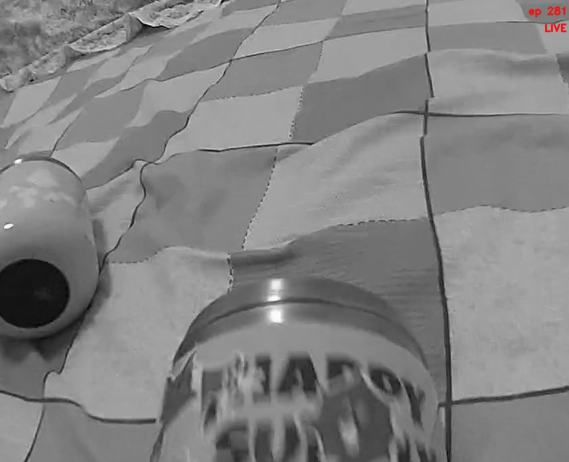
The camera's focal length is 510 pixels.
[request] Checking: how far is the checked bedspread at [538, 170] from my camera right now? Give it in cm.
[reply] 25.2
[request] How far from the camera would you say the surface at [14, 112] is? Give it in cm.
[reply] 78.4
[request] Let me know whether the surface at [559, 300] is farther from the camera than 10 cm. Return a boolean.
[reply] true
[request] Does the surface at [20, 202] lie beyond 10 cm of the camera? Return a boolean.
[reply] true
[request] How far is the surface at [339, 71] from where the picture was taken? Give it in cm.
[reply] 42.4
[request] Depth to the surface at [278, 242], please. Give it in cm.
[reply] 26.6
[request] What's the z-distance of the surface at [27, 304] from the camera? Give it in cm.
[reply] 25.9
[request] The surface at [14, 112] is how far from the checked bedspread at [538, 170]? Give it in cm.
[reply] 81.4
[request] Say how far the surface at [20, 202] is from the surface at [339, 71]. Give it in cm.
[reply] 27.5
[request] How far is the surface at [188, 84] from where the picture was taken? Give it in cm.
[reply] 51.2
